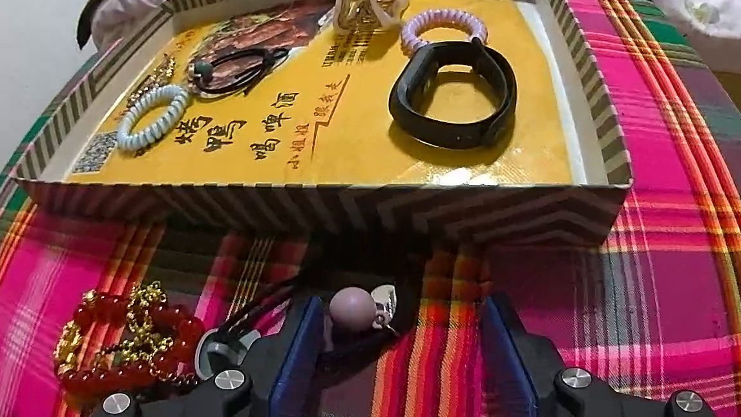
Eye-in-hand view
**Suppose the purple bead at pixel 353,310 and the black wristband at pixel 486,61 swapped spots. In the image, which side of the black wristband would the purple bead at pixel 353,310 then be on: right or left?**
Right.

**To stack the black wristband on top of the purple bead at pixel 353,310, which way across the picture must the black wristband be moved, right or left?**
Left.

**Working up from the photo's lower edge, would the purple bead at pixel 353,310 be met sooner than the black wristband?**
Yes.

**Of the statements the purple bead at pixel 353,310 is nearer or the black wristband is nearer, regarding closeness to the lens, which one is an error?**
The black wristband is nearer.

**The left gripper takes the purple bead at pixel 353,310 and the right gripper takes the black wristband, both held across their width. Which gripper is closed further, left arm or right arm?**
Left arm.

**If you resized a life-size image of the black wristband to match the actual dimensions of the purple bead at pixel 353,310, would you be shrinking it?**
Yes.

